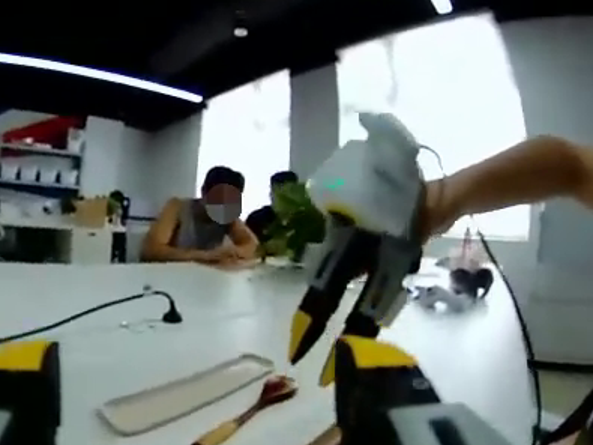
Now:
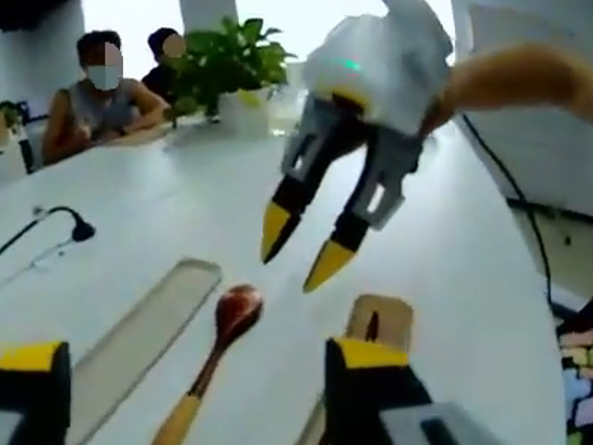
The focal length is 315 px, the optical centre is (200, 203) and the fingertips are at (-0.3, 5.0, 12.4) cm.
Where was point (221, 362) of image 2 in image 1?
[259, 412]
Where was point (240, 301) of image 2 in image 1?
[282, 384]
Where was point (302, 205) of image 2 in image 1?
[326, 314]
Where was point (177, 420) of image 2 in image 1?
[217, 433]
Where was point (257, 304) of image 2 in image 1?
[293, 389]
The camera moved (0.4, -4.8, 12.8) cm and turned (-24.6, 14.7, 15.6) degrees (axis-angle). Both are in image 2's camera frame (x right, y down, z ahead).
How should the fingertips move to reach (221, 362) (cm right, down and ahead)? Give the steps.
Match in image 1: (259, 412)
Lens distortion: too large to triangulate
Estimated depth: about 21.7 cm
Right of the camera: about 1.6 cm
Down from the camera: about 12.1 cm
From the fingertips = (right, down, depth) - fingertips = (1.6, 12.1, 21.7) - (-0.3, 5.0, 12.4) = (1.9, 7.1, 9.3) cm
Between the fingers? no
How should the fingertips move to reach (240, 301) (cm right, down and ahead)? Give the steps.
Match in image 1: (282, 384)
Lens distortion: too large to triangulate
Estimated depth: about 26.5 cm
Right of the camera: about 3.6 cm
Down from the camera: about 8.5 cm
From the fingertips = (right, down, depth) - fingertips = (3.6, 8.5, 26.5) - (-0.3, 5.0, 12.4) = (3.9, 3.5, 14.1) cm
Between the fingers? no
